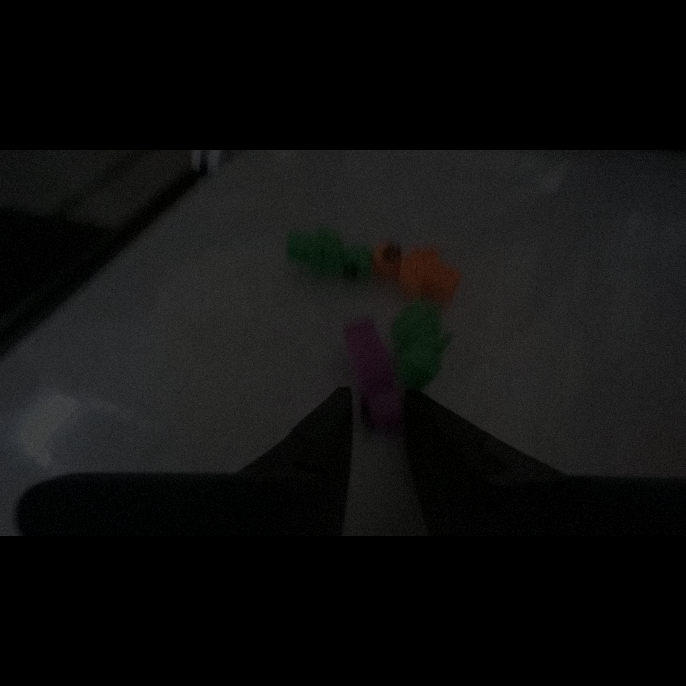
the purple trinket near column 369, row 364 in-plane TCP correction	left 0.002m, then up 0.011m
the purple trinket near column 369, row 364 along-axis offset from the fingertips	0.006m
